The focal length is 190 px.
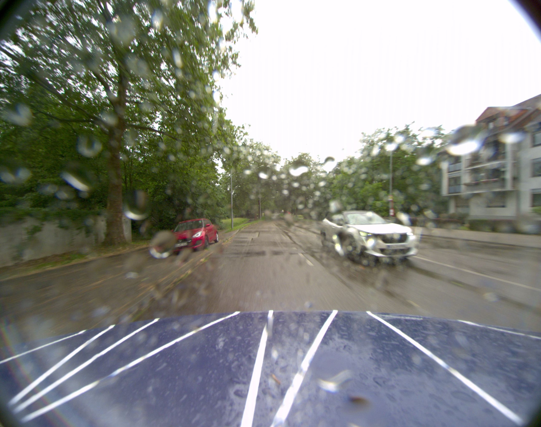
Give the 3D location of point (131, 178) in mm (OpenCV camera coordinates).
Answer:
(-13920, -3695, 18828)

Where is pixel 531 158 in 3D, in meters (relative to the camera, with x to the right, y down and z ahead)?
(23.46, -5.11, 17.13)

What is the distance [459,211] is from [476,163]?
5.45 meters

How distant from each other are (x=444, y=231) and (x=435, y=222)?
355cm

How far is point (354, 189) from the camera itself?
3022cm

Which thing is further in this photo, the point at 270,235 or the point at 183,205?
the point at 183,205

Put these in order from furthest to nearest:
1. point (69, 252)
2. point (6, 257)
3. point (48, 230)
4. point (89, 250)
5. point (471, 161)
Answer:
point (471, 161) > point (89, 250) > point (69, 252) > point (48, 230) > point (6, 257)

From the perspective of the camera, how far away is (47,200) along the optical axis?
15935 mm

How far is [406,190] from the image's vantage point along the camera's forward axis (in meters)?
30.3

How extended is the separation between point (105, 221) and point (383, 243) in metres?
14.5

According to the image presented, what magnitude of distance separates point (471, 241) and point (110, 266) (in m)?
16.8

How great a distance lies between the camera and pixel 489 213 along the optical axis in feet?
67.4

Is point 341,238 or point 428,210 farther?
point 428,210

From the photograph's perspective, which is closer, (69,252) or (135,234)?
(69,252)

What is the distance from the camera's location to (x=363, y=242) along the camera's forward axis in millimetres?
5417

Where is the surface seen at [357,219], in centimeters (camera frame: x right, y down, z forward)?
(339, 17, 750)

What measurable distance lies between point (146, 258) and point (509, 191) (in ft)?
102

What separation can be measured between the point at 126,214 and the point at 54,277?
8096mm

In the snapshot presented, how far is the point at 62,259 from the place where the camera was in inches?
332

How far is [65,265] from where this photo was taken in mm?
7327

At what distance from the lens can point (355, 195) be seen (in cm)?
2948

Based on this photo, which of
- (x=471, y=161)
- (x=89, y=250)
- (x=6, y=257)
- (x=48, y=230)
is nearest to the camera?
(x=6, y=257)

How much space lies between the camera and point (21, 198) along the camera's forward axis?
15878 millimetres
